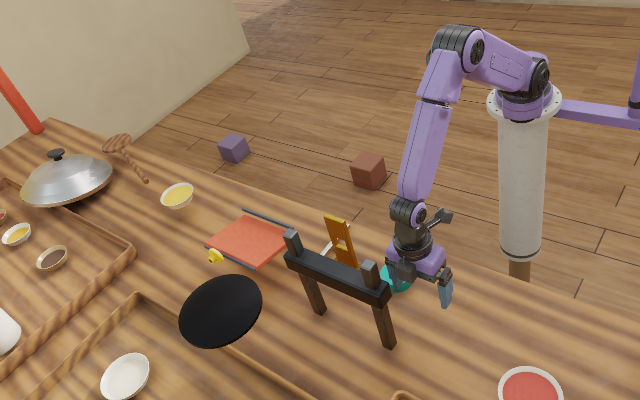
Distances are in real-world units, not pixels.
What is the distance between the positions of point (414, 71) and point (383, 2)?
1.223m

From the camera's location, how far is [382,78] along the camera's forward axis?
3370 mm

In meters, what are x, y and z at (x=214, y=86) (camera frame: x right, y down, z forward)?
(-0.791, -0.851, 3.871)

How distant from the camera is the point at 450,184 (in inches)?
97.99

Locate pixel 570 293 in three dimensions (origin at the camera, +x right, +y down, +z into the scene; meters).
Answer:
(0.927, 0.346, 1.911)

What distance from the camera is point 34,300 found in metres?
1.402

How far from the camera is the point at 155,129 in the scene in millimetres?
3600

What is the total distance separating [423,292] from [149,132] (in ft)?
9.572

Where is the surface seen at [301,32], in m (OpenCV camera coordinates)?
(-0.151, -1.367, 4.213)

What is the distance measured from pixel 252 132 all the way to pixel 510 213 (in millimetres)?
2138

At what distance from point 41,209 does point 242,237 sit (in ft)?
2.926

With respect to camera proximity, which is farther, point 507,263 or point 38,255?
point 507,263

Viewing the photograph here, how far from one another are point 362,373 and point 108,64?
9.581ft

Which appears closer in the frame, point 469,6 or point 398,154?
point 398,154

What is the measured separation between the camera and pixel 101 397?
3.671 ft

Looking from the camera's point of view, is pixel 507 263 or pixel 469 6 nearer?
pixel 507 263

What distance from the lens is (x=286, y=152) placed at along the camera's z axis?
301.5 cm

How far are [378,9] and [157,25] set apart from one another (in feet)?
5.776

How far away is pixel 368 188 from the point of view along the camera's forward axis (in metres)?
2.585

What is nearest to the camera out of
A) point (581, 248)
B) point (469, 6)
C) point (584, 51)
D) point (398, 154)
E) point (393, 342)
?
point (393, 342)

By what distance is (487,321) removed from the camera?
40.87 inches

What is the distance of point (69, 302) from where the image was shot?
4.290 feet

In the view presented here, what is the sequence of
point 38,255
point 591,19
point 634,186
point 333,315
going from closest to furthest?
point 333,315
point 38,255
point 634,186
point 591,19
